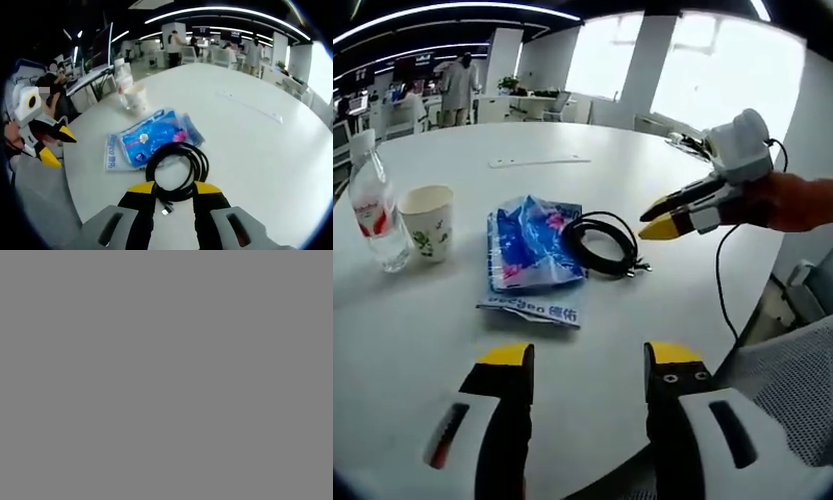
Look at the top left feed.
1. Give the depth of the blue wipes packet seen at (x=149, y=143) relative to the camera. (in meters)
around 0.219 meters
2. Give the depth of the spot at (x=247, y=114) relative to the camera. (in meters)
around 0.289 meters
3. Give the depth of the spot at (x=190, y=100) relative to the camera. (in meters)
around 0.363 meters
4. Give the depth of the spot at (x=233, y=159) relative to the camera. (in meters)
around 0.190 meters
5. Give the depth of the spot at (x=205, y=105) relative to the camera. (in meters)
around 0.333 meters
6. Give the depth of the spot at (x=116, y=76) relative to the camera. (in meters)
around 0.282 meters
